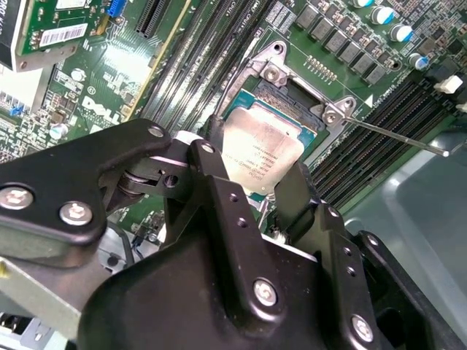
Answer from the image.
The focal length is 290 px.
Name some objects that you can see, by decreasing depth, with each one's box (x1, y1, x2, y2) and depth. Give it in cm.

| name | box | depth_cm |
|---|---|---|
| blue connector | [9, 105, 24, 117] | 18.8 |
| black expansion slot | [312, 73, 456, 208] | 17.9 |
| green motherboard | [0, 0, 467, 232] | 17.0 |
| silver cylindrical capacitor | [409, 53, 429, 70] | 15.9 |
| white plastic connector | [434, 75, 463, 94] | 15.4 |
| black expansion slot | [136, 0, 171, 38] | 15.3 |
| silver cylindrical capacitor | [390, 24, 414, 42] | 15.2 |
| silver cylindrical capacitor | [371, 6, 394, 25] | 14.8 |

